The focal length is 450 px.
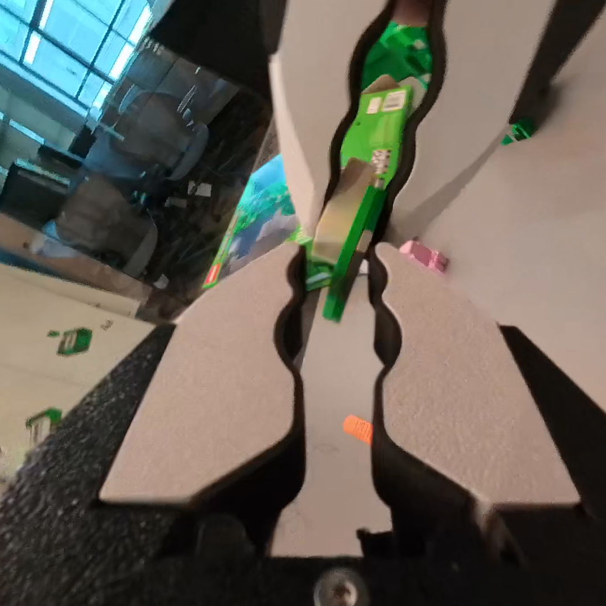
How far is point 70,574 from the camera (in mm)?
59

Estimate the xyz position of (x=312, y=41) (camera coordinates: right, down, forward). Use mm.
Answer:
(4, -72, 121)

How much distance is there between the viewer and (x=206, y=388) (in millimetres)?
82

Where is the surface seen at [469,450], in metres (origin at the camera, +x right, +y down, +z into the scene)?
(0.026, 0.022, 0.069)

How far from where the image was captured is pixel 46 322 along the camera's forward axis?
447 mm

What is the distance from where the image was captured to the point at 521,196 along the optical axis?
14.50 inches

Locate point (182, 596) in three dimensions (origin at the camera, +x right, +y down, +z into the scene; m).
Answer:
(-0.012, 0.031, 0.052)

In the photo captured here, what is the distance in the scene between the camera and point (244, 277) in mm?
111

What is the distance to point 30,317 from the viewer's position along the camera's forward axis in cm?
44.6

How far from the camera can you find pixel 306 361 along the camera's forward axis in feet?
1.689

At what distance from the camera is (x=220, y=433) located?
75 millimetres

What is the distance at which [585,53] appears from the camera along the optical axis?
0.379 meters
